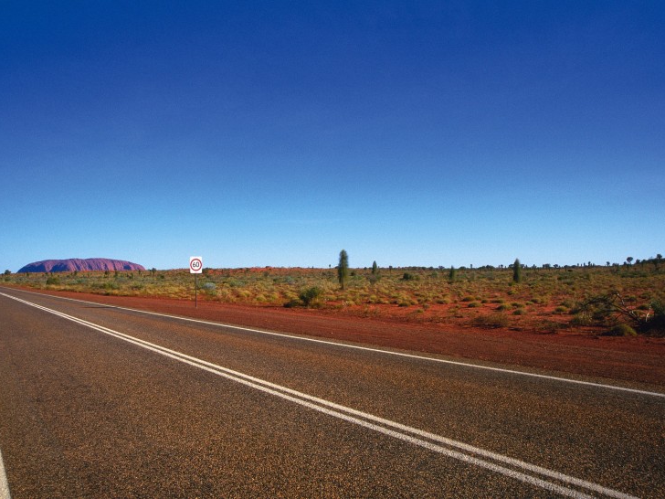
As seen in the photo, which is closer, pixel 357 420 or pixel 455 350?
pixel 357 420

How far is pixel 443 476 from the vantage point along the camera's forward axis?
3.42 meters

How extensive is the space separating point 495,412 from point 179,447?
377 cm

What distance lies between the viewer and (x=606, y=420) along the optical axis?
4727 millimetres

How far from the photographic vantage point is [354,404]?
5.33 meters

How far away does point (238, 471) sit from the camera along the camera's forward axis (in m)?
3.61

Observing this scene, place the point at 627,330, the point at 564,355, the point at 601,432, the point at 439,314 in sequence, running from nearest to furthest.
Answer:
1. the point at 601,432
2. the point at 564,355
3. the point at 627,330
4. the point at 439,314

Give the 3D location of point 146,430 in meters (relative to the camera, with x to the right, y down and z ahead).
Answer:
(-2.17, 2.12, 4.57)

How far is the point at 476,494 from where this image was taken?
3.16 m

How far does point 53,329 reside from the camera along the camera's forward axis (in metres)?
13.3

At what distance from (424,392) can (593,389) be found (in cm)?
259

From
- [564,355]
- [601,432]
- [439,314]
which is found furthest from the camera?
[439,314]

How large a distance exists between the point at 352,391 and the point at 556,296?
29.5m

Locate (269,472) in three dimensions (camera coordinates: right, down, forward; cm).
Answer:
(-58, 202, 357)

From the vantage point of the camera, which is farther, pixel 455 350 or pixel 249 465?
pixel 455 350

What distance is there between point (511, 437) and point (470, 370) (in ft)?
10.4

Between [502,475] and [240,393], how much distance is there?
3.76 meters

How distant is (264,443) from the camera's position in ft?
13.6

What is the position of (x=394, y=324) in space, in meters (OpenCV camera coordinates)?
(2.32, 2.87, 14.92)

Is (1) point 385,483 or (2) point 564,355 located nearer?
(1) point 385,483

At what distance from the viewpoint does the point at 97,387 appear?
6.40m

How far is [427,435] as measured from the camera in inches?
168

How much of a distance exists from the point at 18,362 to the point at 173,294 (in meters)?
28.5
